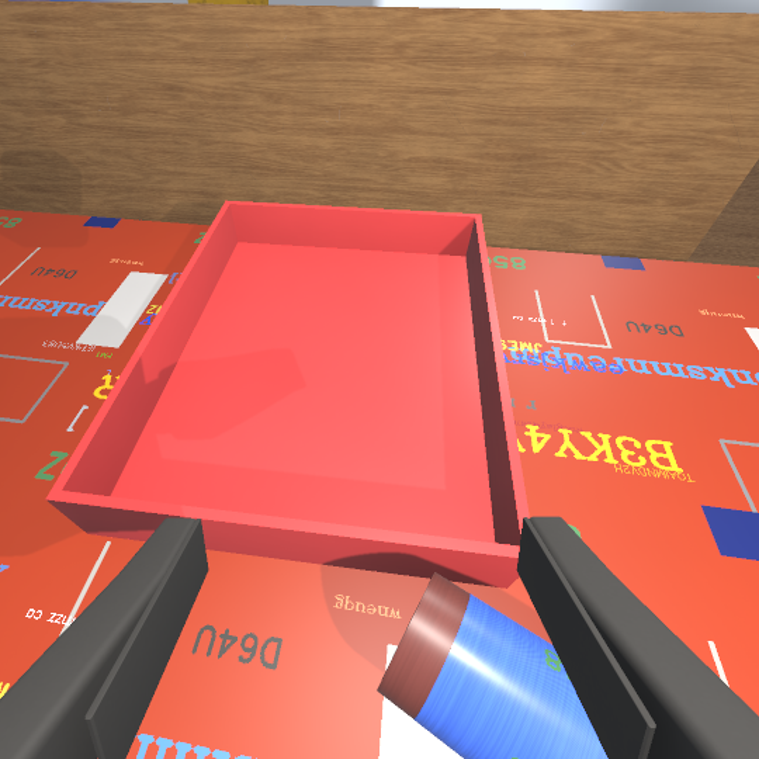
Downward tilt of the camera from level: 49°
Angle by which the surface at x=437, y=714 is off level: 57°
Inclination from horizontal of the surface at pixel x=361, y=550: 90°
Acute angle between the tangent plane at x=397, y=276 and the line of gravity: 90°
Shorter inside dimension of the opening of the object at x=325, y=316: 19.8 cm
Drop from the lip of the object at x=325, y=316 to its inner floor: 3.6 cm
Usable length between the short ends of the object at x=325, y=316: 25.6 cm
